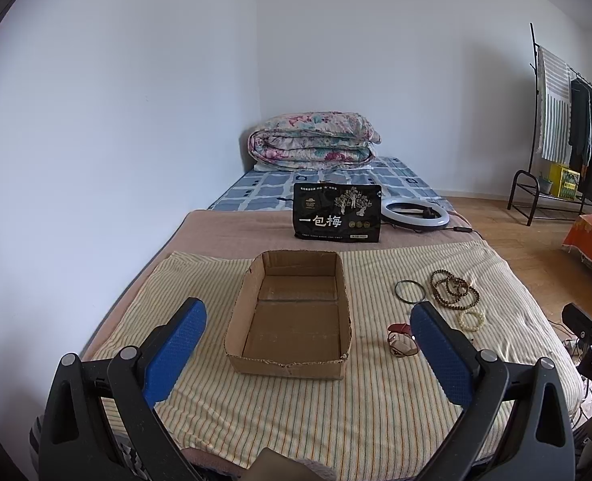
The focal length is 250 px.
### Estimate how far from the lens the spot at column 149, row 242 is.
(A) 0.62 metres (B) 1.09 metres
(A) 0.62 metres

### Estimate how far from the lens the spot at column 382, row 133 is.
(A) 3.24 metres (B) 1.67 metres (C) 0.86 metres
(B) 1.67 metres

### Estimate how far from the lens the spot at column 153, row 129 is.
(A) 0.32 metres (B) 0.58 metres
(B) 0.58 metres

### Estimate how far from the lens the spot at column 259, row 185 is.
(A) 0.68 metres (B) 1.20 metres (C) 2.13 metres
(B) 1.20 metres

### Estimate how far from the lens the spot at column 316, row 65 is.
(A) 1.46 metres (B) 0.67 metres
(A) 1.46 metres

